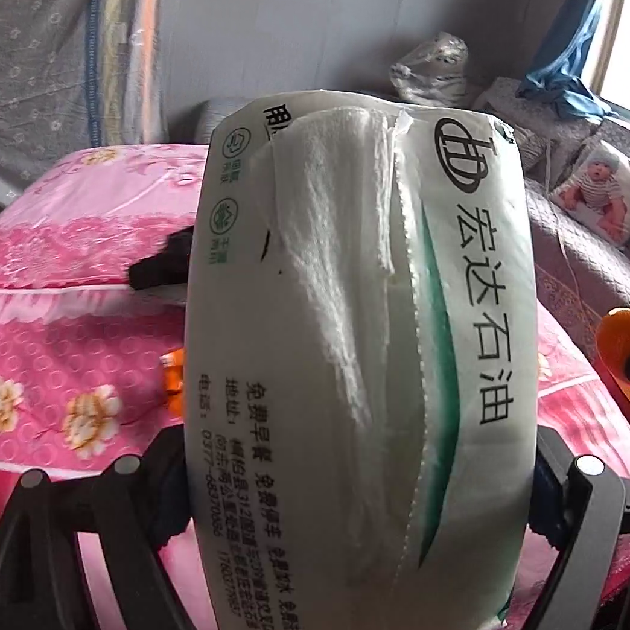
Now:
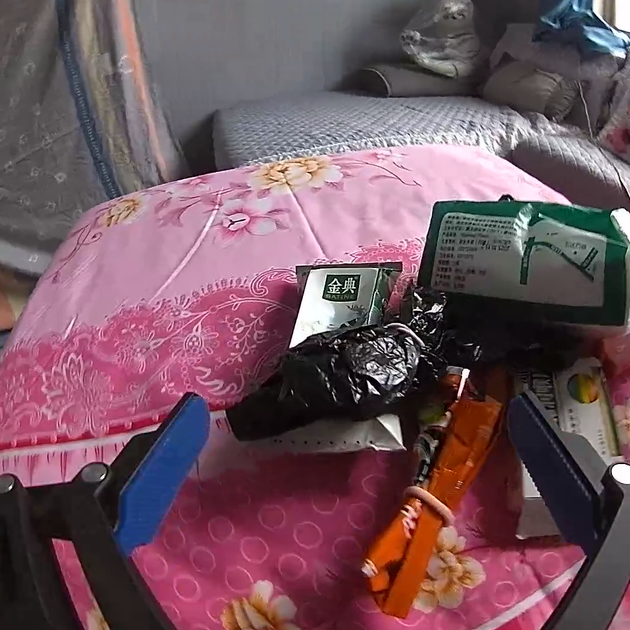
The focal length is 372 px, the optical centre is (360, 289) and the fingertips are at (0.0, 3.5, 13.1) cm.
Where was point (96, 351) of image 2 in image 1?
[56, 238]
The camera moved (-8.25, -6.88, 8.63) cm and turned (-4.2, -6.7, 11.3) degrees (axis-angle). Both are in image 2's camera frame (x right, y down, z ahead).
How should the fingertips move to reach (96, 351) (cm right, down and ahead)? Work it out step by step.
Match in image 1: (56, 238)
Lens distortion: too large to triangulate
Estimated depth: about 25.3 cm
Right of the camera: about -22.3 cm
Down from the camera: about 5.3 cm
From the fingertips = (right, down, depth) - fingertips = (-22.3, 5.3, 25.3) - (0.0, 3.5, 13.1) = (-22.3, 1.8, 12.2) cm
Would closing now pinch that exact spot? no
